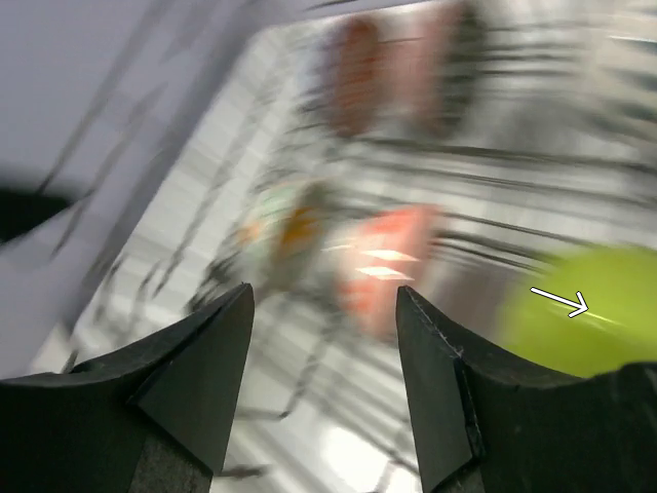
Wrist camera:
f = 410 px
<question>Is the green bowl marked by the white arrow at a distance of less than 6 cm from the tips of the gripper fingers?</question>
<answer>no</answer>
